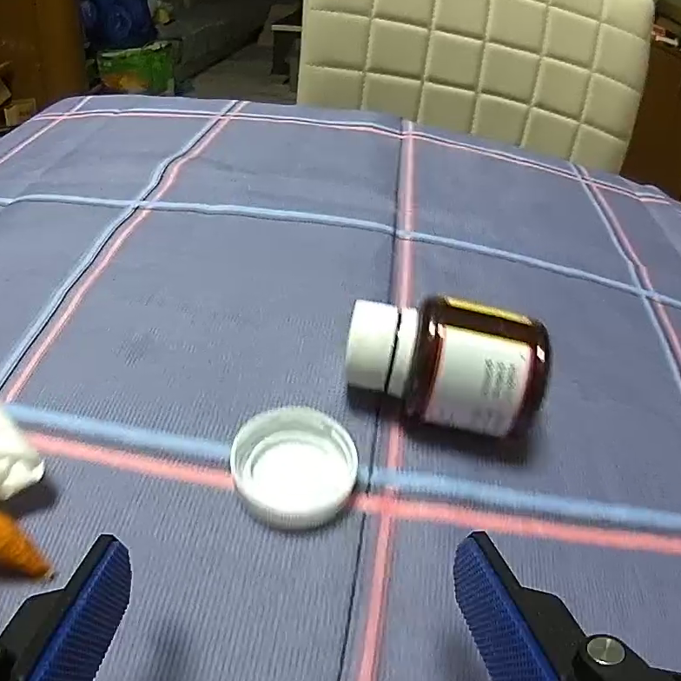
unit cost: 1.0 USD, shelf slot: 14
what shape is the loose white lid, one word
Round

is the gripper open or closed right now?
The gripper is open, with its two fingers well apart.

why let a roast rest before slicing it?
Resting lets the juices settle so less runs out when you cut it.

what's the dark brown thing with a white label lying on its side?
It's a small bottle, like the kind used for pills.

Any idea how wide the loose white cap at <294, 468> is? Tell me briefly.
The real width of the loose white cap at <294, 468> is roughly 4.1 centimeters.

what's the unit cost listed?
1.0 USD

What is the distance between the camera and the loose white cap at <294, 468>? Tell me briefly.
In camera coordinates, the loose white cap at <294, 468> has a depth of 16.9 centimeters.

